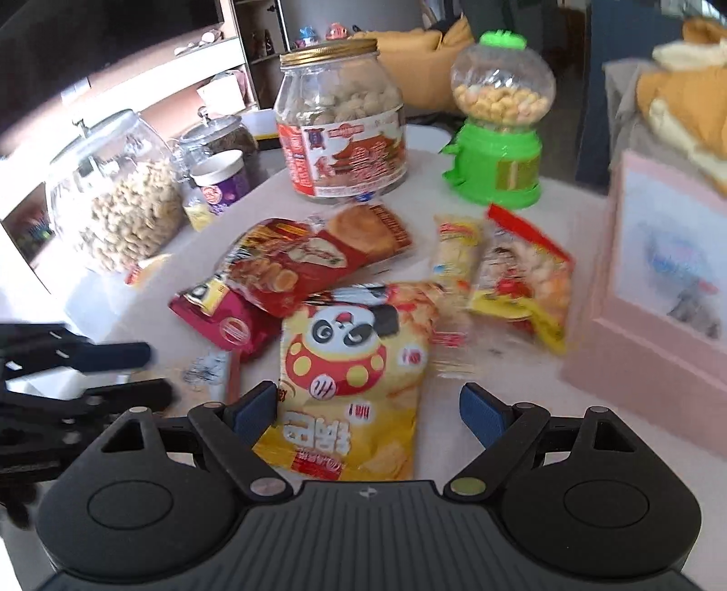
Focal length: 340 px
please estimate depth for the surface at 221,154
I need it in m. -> 0.441 metres
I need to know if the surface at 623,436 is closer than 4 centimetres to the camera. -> no
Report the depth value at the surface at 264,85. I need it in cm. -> 198.3 centimetres
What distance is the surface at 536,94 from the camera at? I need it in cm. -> 19.6 centimetres
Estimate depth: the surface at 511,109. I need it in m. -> 0.205 metres
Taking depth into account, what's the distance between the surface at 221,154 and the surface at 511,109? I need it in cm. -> 41.4 centimetres
